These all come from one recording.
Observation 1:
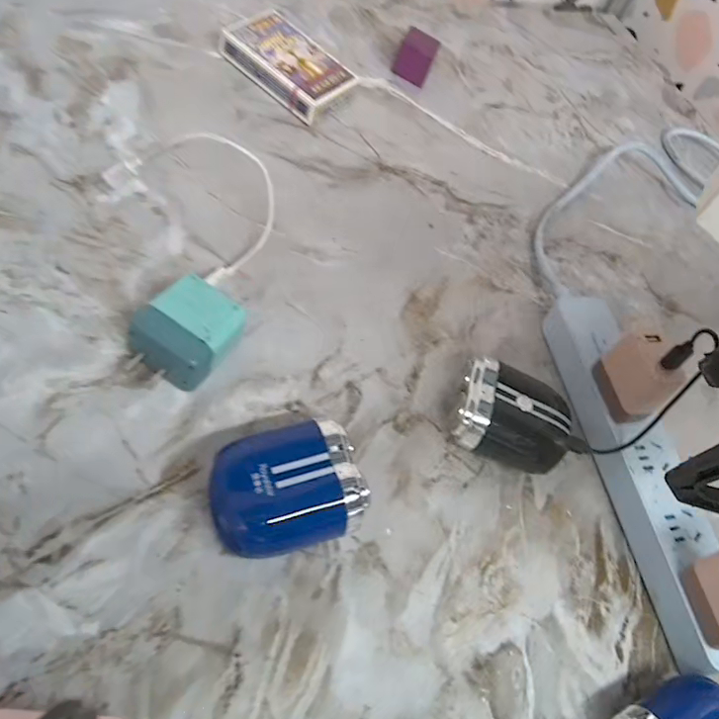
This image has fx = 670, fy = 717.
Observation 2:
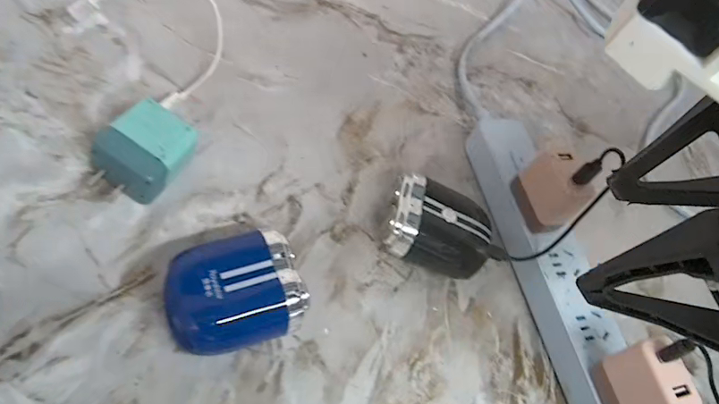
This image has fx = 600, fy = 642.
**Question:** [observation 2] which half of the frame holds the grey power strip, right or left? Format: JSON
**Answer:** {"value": "right"}

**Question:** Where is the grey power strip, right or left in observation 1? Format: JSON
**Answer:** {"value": "right"}

